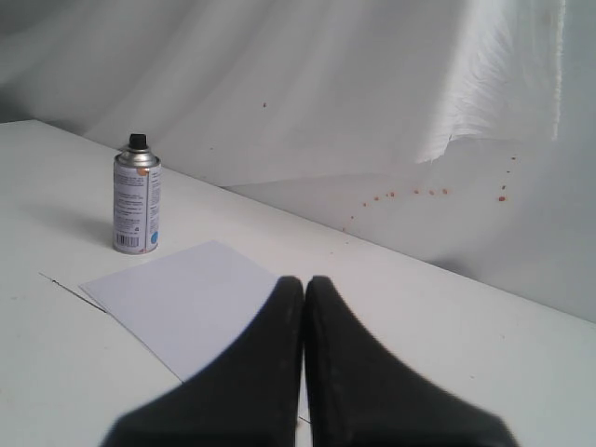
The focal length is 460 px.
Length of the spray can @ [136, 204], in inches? 6.5 in.
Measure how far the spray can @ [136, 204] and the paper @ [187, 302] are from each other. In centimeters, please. Around 14.9 cm.
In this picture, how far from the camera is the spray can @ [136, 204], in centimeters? Roughly 59.9 cm from the viewpoint.
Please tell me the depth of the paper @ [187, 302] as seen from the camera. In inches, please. That's 21.7 in.
